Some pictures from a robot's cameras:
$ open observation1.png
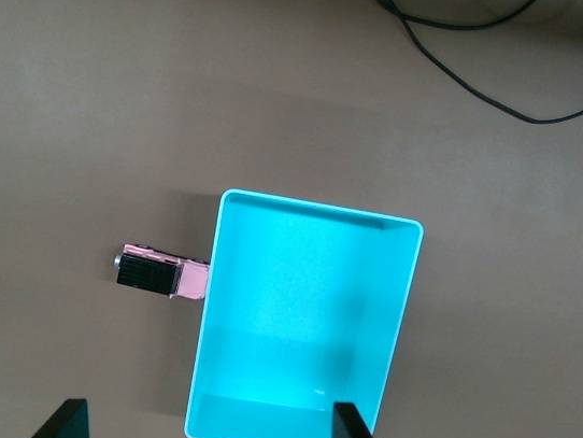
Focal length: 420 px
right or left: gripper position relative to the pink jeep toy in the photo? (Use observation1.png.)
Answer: right
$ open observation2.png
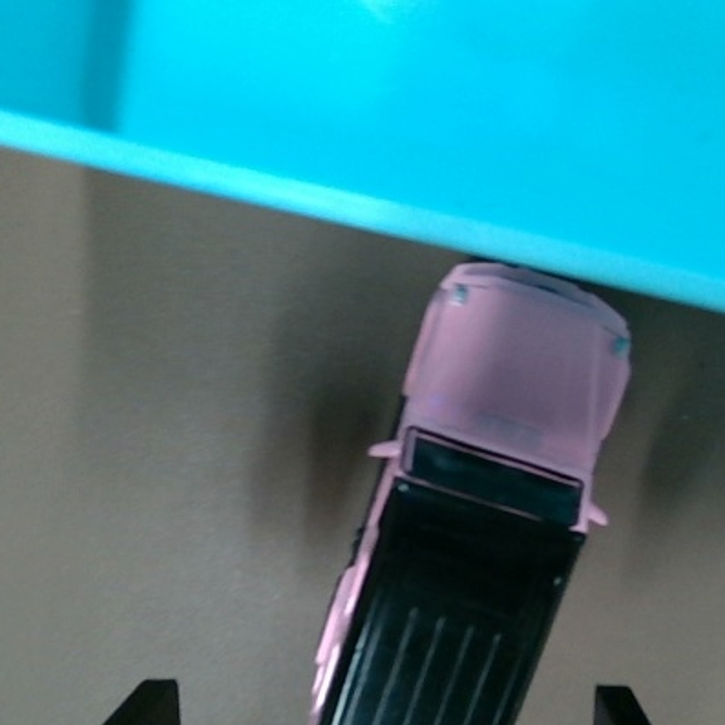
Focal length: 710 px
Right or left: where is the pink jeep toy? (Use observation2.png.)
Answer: right
